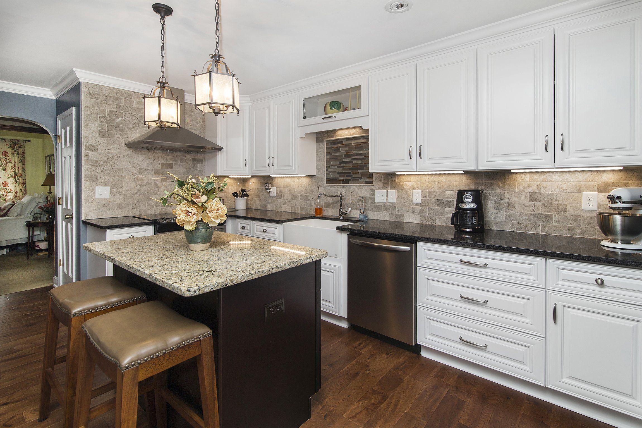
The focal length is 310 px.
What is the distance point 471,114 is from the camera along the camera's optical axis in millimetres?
2328

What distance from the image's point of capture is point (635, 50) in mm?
1779

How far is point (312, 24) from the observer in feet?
7.39

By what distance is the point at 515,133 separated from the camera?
216 cm

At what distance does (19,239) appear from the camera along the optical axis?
616 centimetres

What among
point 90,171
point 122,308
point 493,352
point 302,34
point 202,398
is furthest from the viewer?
point 90,171

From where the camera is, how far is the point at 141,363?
3.59ft

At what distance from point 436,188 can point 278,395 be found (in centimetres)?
208

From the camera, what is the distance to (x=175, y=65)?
3021 millimetres

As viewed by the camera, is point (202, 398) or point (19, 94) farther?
point (19, 94)

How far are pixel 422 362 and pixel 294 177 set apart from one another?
2546mm

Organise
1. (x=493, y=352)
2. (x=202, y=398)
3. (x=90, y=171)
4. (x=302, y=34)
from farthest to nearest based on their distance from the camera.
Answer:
1. (x=90, y=171)
2. (x=302, y=34)
3. (x=493, y=352)
4. (x=202, y=398)

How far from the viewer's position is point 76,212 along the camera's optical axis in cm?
339

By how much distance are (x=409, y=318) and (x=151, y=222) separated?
2662mm

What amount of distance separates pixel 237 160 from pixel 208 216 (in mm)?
2617

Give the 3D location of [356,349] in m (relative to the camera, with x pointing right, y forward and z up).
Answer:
(0.28, 2.48, -1.07)

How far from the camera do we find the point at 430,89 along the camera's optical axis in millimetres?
2510

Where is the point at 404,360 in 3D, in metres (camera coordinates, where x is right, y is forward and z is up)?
(0.62, 2.34, -1.09)

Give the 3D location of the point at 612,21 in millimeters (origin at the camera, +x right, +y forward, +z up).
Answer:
(1707, 1840, 1128)

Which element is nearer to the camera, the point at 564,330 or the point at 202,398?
the point at 202,398

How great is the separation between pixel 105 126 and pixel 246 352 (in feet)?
10.8

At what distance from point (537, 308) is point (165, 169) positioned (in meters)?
4.01
